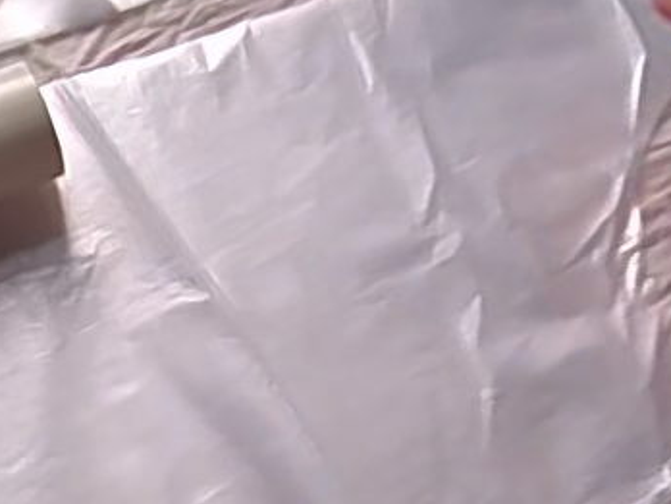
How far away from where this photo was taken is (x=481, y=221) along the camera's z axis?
1.309 feet

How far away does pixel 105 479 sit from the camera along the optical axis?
1.119 ft

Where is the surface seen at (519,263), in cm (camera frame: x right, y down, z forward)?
(5.8, 0.3, 39.7)

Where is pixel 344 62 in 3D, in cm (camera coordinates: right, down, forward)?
(0.2, -6.8, 41.5)

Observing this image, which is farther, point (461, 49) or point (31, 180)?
point (461, 49)

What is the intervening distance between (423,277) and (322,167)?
0.163ft

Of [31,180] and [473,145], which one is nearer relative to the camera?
[31,180]

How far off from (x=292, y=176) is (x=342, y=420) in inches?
3.33

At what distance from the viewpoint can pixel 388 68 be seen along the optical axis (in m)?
0.418

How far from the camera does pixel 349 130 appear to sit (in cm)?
40.6

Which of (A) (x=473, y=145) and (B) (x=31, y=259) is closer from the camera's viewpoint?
(B) (x=31, y=259)

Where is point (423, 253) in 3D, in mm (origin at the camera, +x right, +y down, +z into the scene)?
(27, 0, 392)

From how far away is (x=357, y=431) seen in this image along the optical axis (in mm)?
360

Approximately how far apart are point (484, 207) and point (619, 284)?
48 millimetres

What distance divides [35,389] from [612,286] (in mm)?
189

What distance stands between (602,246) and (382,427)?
100 millimetres

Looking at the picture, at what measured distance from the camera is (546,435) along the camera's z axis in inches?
14.80

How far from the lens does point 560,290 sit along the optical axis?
39.7cm

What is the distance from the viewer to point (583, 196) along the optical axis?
410 mm

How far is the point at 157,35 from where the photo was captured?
0.407 m

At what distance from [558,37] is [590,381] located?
12.8 cm
